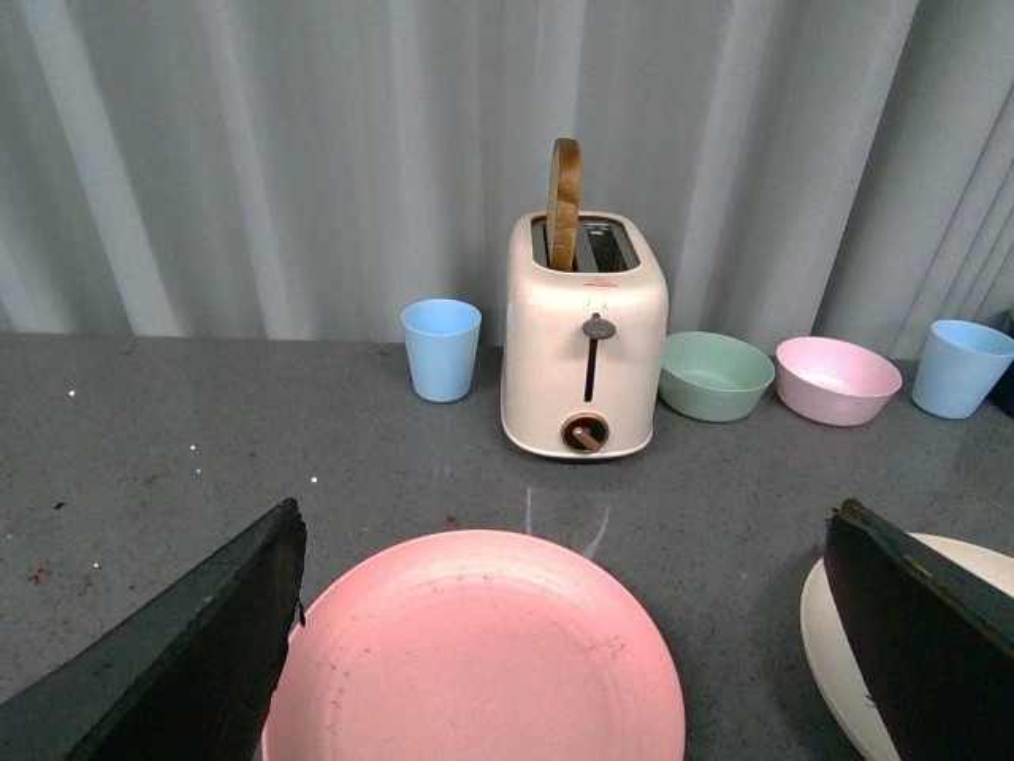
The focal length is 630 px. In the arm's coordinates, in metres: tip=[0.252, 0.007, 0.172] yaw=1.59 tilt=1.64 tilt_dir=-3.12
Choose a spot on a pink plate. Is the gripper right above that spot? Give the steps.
Pink plate: at (477, 650)
Going straight down, the gripper lands: below the picture
Gap right in the picture ≈ -0.021 m
Gap up in the picture ≈ 0.205 m
Picture right, in the arm's axes = (cos(yaw), sin(yaw)) = (cos(1.59), sin(1.59)) = (-0.019, 1.000)
Picture up, in the arm's axes = (-sin(yaw), cos(yaw)) = (-1.000, -0.019)
Move = gap right × picture right + gap up × picture up = -0.021 × (-0.019, 1.000) + 0.205 × (-1.000, -0.019) = (-0.205, -0.025) m
Target = tip + move = (0.252, 0.007) + (-0.205, -0.025) = (0.047, -0.018) m
Length of the move = √((-0.205)² + (-0.025)²) = 0.207 m
Lined up (within 0.02 m)? 0.207 ≥ 0.02, so no
